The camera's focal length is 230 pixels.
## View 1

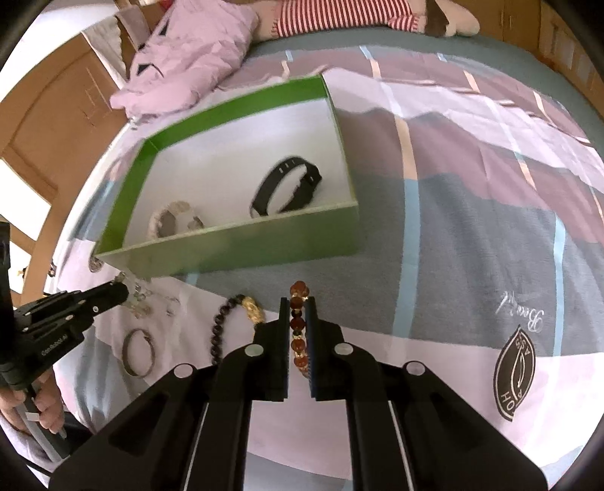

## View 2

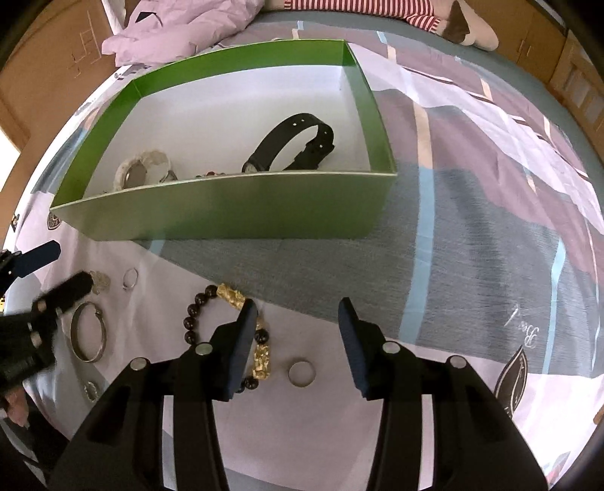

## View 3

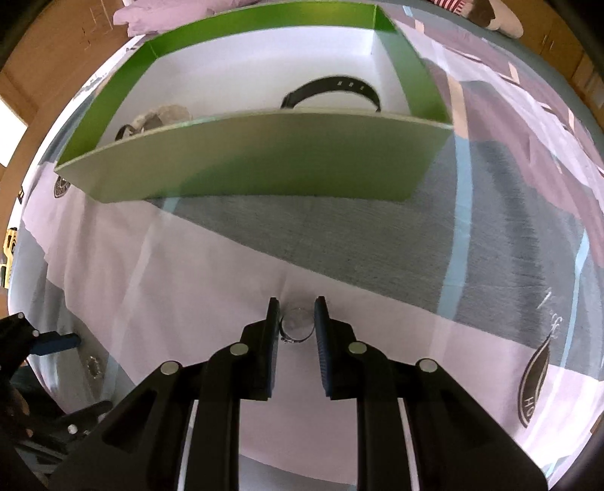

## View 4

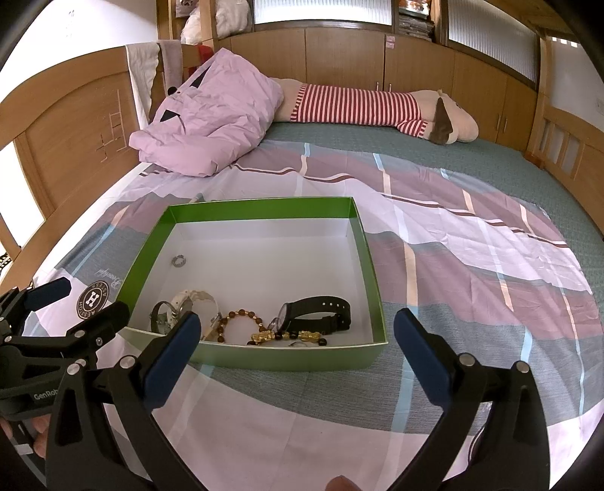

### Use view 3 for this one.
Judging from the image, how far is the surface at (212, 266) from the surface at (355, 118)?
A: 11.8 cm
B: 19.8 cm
A: 11.8 cm

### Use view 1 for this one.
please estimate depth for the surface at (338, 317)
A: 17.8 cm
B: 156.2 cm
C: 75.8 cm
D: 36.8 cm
A: 17.8 cm

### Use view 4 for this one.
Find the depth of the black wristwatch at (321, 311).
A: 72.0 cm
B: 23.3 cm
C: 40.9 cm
B: 23.3 cm

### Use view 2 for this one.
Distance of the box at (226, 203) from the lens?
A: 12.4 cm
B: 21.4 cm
A: 12.4 cm

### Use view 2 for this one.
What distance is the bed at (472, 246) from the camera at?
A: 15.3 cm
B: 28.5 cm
A: 15.3 cm

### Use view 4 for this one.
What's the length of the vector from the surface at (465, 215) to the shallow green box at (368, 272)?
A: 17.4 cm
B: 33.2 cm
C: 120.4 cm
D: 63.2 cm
B: 33.2 cm

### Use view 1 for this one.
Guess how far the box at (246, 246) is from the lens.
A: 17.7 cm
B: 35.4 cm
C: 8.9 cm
A: 17.7 cm

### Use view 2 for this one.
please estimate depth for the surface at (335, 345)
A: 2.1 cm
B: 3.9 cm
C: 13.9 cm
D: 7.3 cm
C: 13.9 cm

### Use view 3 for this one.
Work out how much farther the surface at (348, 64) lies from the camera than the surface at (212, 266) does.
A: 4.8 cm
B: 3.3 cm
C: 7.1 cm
A: 4.8 cm

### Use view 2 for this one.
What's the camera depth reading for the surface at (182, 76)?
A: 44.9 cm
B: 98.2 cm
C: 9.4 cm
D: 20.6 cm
D: 20.6 cm

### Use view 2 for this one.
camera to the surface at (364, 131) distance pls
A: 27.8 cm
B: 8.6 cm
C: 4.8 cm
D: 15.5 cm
D: 15.5 cm

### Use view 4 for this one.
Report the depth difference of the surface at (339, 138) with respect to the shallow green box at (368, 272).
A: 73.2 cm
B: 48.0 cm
B: 48.0 cm

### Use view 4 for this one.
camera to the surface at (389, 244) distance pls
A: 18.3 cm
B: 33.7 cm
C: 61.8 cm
B: 33.7 cm

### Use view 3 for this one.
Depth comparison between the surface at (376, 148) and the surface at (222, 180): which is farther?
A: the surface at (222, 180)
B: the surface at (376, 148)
A: the surface at (222, 180)

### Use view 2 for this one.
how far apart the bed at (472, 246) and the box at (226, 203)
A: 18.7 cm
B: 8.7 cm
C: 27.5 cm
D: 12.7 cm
A: 18.7 cm

